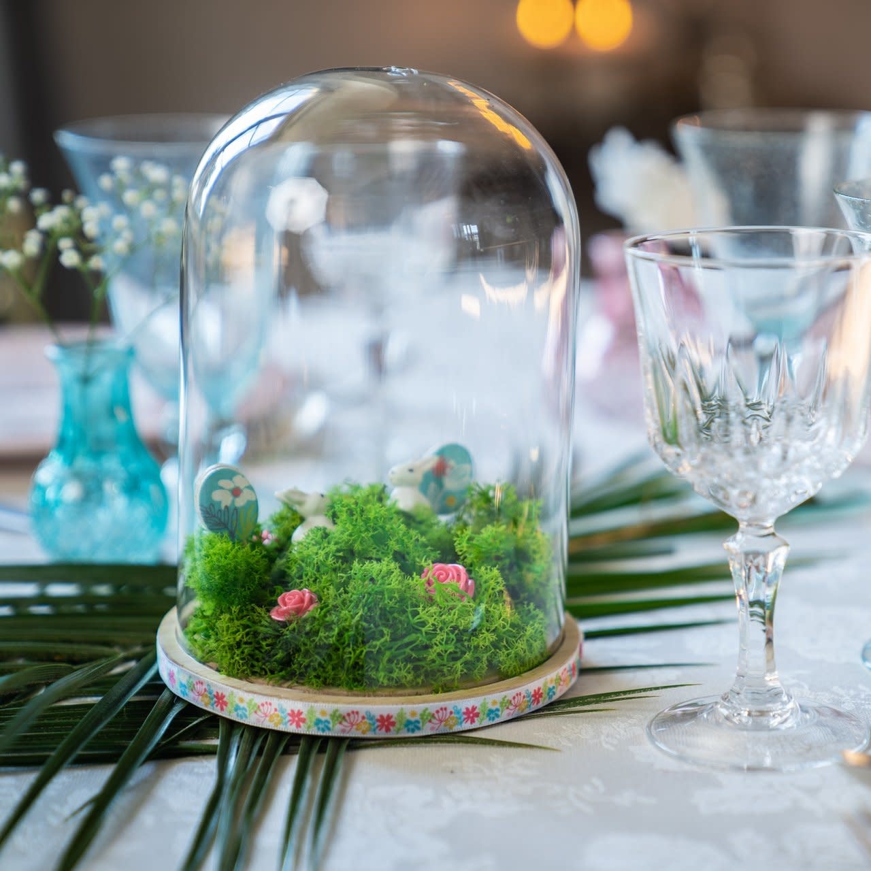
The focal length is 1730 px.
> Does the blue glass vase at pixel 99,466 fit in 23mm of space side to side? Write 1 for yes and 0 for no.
0
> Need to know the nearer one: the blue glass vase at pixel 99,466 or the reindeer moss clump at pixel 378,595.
It's the reindeer moss clump.
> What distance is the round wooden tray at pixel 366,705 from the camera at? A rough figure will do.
The camera is 500mm from the round wooden tray at pixel 366,705.
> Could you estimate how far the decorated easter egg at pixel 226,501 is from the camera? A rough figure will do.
Around 542mm.
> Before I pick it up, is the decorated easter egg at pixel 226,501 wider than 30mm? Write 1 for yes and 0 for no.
0
